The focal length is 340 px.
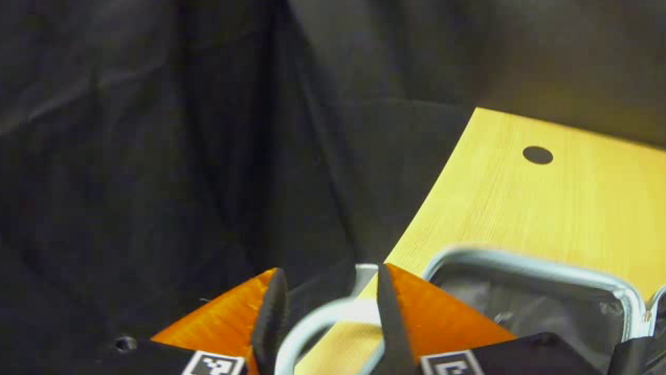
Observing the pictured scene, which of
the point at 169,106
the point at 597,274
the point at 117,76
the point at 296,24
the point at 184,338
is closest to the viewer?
the point at 184,338

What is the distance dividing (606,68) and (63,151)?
32.63 inches

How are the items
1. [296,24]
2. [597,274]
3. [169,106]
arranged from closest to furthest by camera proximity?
[597,274]
[169,106]
[296,24]

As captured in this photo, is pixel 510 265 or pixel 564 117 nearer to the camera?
pixel 510 265

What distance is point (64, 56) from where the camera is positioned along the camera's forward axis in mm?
272

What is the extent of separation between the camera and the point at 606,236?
330mm

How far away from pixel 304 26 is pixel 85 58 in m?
0.454

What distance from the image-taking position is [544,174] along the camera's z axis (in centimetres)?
44.2

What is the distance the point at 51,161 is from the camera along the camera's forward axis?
30.7 centimetres

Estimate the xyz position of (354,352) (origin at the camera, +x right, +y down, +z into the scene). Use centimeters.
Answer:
(1.9, 17.6, 27.7)

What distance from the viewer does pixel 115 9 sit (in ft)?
0.970

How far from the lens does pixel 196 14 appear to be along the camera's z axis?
1.363 feet

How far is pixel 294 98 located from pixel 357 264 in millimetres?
714

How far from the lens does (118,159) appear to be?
38.9cm

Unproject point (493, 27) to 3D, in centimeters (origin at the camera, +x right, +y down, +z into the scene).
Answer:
(28.2, -30.0, 46.8)

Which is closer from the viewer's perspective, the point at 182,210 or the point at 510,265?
the point at 510,265

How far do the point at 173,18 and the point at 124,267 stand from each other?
43.2cm

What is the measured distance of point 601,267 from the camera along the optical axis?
0.298 metres

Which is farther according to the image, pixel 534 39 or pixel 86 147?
pixel 534 39

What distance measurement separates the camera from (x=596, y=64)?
0.404 meters

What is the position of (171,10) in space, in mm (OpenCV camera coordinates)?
(-231, -268, 366)

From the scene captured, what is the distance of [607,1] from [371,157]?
0.652 meters

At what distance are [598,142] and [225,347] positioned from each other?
0.661 meters
